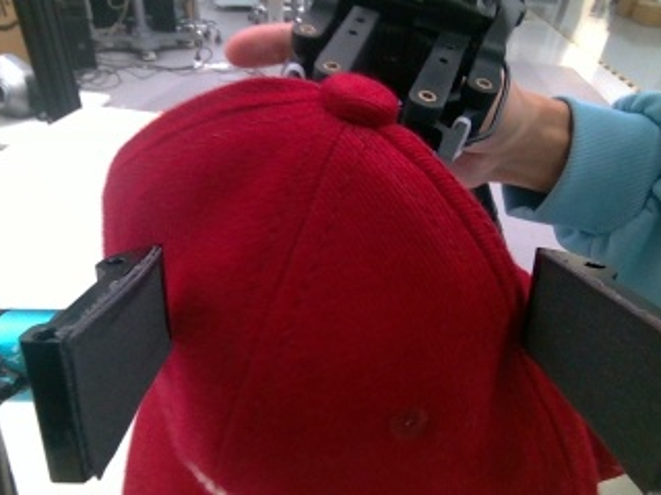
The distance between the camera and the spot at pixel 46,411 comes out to 60 mm.
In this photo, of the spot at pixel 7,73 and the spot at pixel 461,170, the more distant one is the spot at pixel 7,73.
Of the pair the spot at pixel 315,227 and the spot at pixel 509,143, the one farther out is the spot at pixel 509,143.
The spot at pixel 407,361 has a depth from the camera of 107 mm.
